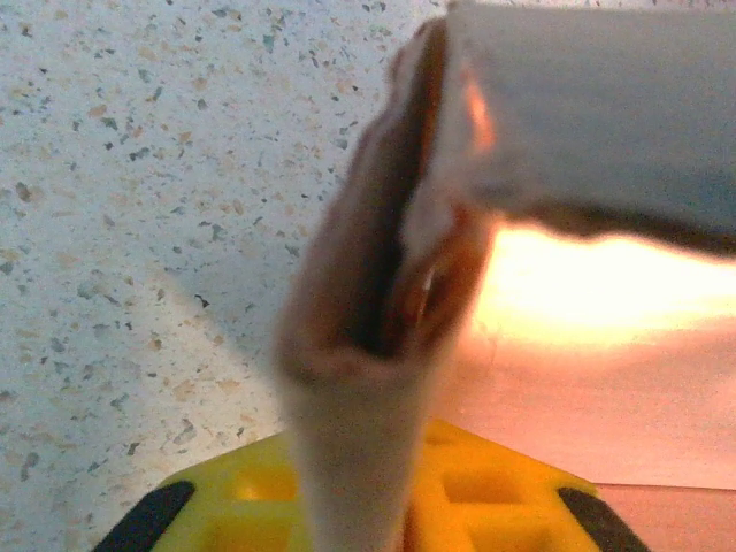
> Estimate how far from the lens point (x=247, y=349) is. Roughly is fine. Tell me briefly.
Along the camera's viewing axis, point (x=247, y=349) is 10 cm out.
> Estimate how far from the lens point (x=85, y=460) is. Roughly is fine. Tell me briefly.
Measured from the camera, point (x=85, y=460) is 9 cm away.
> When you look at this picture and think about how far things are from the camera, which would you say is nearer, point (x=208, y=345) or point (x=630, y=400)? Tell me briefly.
Of point (x=208, y=345) and point (x=630, y=400), the shallower in depth is point (x=208, y=345).
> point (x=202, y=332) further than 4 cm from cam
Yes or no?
Yes.
